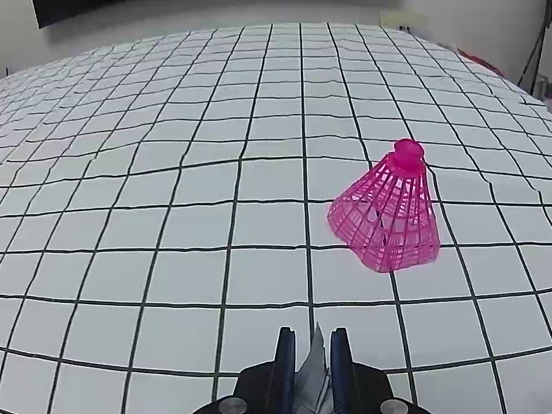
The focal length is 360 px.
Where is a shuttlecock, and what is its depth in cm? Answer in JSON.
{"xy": [386, 214], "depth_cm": 18.7}
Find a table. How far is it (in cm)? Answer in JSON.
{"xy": [79, 220], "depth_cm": 22.2}
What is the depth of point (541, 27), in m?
1.077
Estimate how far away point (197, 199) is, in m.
0.236
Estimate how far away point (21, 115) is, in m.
0.344
